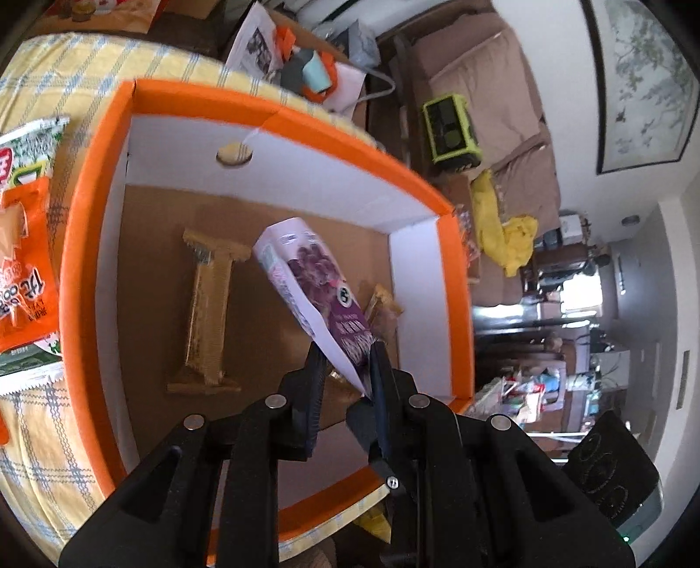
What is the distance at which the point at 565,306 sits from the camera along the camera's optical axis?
270.4 cm

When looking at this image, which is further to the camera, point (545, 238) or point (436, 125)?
point (545, 238)

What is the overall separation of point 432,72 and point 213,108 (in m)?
0.780

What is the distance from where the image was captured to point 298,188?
16.3 centimetres

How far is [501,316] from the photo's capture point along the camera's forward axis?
2441 millimetres

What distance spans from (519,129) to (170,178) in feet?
3.585

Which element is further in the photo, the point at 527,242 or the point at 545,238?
the point at 545,238

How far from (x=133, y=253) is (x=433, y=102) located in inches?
21.11

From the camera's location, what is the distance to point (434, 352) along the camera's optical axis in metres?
0.225

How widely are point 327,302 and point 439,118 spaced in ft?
1.529

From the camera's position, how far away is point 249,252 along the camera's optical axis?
14.4 cm

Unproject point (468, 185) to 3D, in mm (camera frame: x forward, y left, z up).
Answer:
(787, -398, 317)

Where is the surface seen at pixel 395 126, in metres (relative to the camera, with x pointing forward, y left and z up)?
(0.499, -0.101, 0.328)

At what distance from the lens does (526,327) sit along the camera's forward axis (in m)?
2.112

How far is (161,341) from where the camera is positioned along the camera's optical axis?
0.114 m

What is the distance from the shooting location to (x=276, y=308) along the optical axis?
0.553 feet

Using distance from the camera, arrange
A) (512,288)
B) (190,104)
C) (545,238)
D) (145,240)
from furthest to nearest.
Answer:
(545,238) → (512,288) → (145,240) → (190,104)
